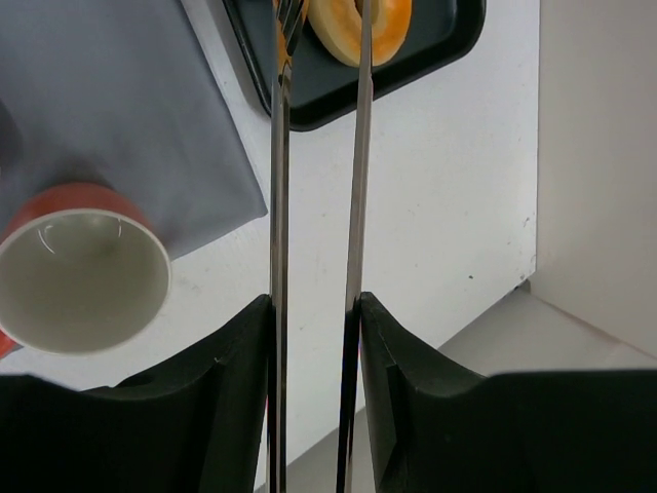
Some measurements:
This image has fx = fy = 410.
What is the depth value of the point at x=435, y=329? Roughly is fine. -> about 56 centimetres
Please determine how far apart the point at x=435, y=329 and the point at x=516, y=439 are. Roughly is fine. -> about 55 centimetres
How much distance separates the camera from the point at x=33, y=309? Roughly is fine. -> about 21 centimetres
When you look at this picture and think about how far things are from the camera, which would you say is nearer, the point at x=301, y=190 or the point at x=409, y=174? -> the point at x=301, y=190
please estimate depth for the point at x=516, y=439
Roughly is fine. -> about 3 centimetres
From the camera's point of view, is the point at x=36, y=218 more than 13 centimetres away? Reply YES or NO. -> YES
